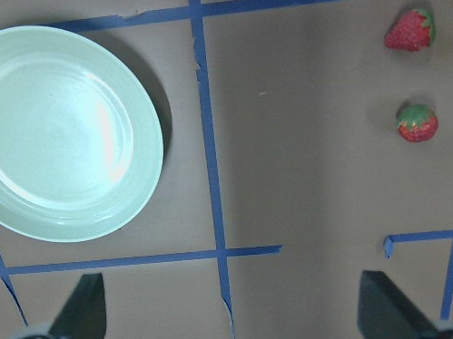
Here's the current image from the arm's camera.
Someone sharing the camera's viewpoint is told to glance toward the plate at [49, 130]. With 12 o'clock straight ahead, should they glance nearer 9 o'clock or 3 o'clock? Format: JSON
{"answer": "9 o'clock"}
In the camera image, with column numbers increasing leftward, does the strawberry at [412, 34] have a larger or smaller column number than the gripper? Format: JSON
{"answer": "smaller"}
